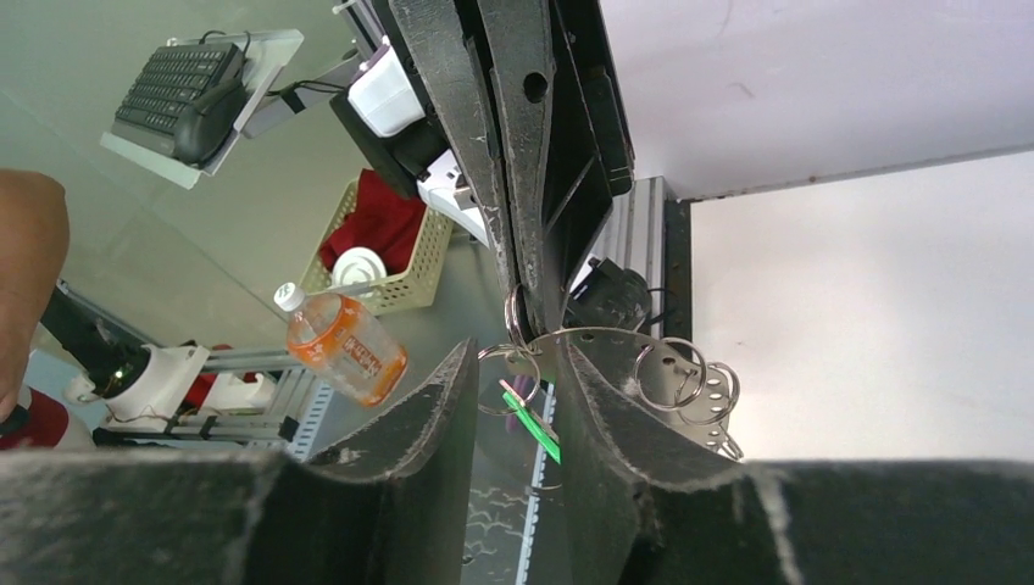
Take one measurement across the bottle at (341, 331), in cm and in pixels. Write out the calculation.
Real span ≈ 9.4 cm
Edge pixels: (312, 368), (362, 305)
Span in pixels = √((362 − 312)² + (368 − 305)²) = 80 px
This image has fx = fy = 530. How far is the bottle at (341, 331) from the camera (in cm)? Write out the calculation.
Depth = focal length × real span / span in pixels = 530 × 9.4 / 80 = 62.3 cm
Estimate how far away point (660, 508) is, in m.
0.045
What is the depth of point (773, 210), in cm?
66.6
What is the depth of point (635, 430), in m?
0.085
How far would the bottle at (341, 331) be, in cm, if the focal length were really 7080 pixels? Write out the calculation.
Depth = focal length × real span / span in pixels = 7080 × 9.4 / 80 = 831.9 cm
